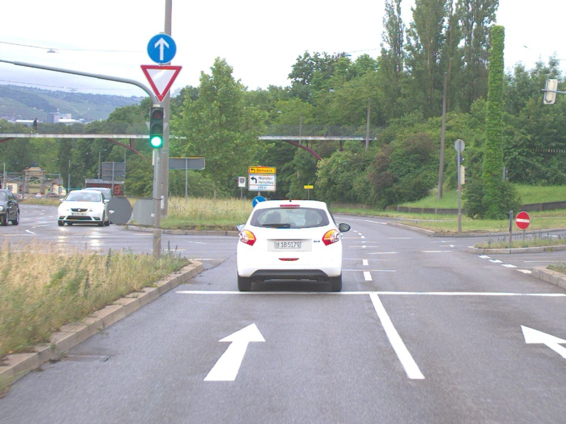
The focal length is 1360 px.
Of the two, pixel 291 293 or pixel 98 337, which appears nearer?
pixel 98 337

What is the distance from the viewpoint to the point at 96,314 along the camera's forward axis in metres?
15.6

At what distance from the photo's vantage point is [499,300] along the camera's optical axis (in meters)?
20.1

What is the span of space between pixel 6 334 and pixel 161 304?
769 centimetres

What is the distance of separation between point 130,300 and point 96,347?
4.23 m

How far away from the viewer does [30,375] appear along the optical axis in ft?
37.3

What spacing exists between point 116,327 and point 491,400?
619cm

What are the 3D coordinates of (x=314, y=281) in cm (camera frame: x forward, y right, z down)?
(2133, 49, 109)

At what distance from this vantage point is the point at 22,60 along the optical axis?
48308 mm

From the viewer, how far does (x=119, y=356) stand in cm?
1311

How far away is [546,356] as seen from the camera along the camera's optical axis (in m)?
13.0

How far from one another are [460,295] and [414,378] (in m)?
9.80

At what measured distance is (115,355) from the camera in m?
13.1

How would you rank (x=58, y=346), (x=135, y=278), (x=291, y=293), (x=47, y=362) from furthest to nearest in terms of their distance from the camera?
(x=291, y=293), (x=135, y=278), (x=58, y=346), (x=47, y=362)

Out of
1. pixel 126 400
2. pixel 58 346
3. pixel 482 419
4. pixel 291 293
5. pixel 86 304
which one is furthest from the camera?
pixel 291 293

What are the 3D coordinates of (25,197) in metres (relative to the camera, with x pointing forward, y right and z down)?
(51.96, -9.79, -0.53)

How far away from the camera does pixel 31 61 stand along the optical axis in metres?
48.4

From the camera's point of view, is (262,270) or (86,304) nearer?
(86,304)

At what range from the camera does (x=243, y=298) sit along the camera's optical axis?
65.5 ft

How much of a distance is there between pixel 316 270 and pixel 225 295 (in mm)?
1489

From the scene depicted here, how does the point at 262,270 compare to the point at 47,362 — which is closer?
the point at 47,362

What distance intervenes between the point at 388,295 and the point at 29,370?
1026 cm

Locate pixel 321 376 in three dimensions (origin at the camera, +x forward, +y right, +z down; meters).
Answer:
(11.63, 0.33, 1.40)
